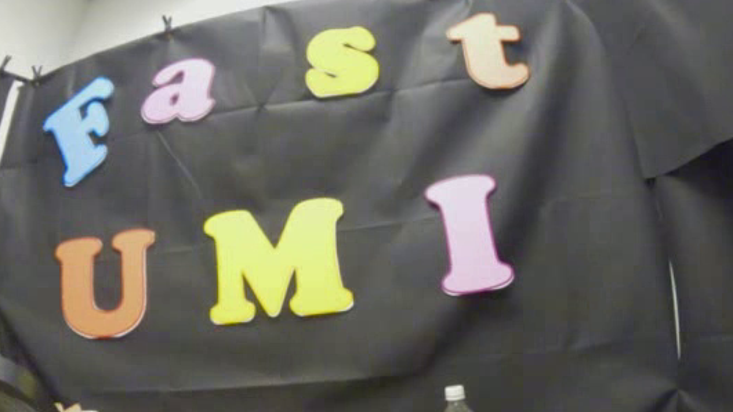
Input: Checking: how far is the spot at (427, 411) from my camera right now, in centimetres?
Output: 93.3 cm.
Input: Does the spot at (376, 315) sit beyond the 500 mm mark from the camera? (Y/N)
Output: Y.
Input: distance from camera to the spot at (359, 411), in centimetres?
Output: 95.5 cm.
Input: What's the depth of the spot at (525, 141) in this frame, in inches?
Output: 42.5 in.
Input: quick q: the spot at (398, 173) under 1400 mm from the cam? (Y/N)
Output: Y.
